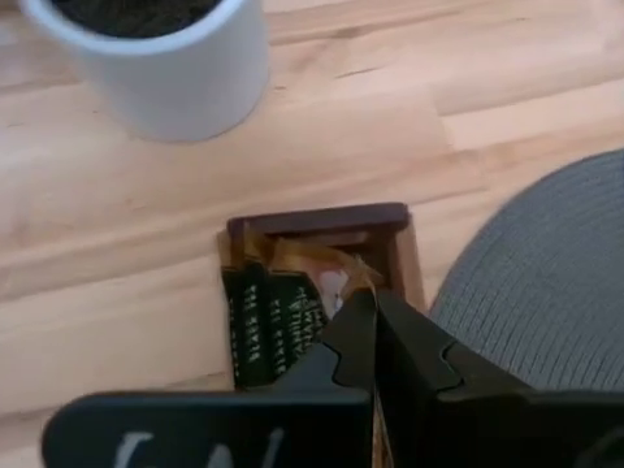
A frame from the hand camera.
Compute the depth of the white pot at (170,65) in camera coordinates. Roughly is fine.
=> approx. 7in
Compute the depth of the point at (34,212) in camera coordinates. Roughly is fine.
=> approx. 9in
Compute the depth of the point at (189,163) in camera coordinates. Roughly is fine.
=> approx. 9in
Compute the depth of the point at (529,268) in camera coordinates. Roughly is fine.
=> approx. 9in
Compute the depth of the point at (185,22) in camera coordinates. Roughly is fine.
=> approx. 7in
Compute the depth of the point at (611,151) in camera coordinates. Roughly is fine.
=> approx. 9in
